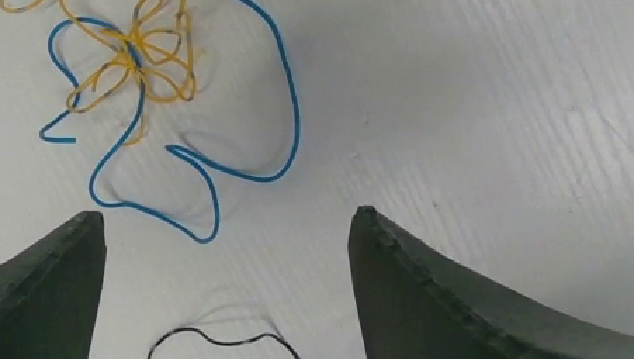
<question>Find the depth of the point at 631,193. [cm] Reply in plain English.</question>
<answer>It's about 23.5 cm away.</answer>
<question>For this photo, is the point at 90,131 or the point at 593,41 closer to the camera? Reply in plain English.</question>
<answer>The point at 593,41, it seems.</answer>
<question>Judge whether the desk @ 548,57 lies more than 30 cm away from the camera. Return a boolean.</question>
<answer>False</answer>
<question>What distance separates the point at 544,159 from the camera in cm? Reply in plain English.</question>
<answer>It's about 23.4 cm away.</answer>
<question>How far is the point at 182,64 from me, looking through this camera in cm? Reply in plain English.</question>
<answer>The point at 182,64 sits about 24.0 cm away.</answer>
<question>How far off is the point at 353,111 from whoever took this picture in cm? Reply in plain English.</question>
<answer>The camera is 23.8 cm from the point at 353,111.</answer>
